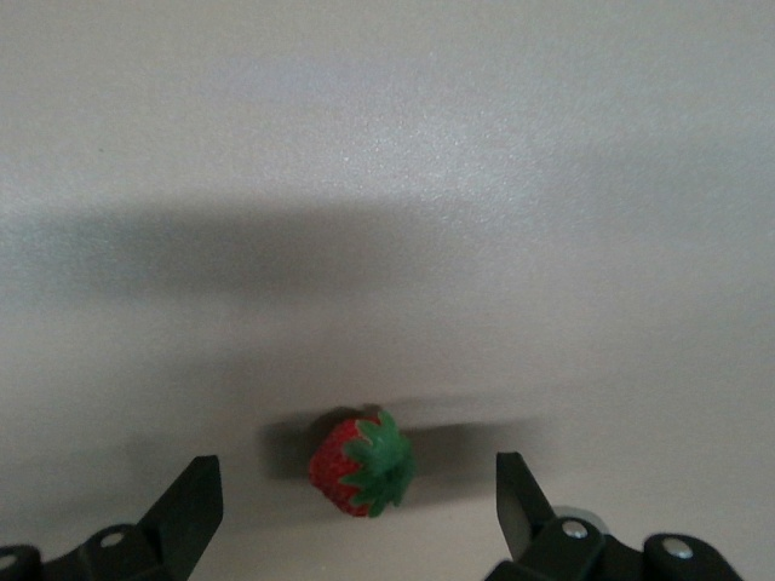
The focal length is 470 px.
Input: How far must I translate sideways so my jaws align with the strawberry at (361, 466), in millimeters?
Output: In the left-right direction, the strawberry at (361, 466) is displaced from the claw by 2 mm right.
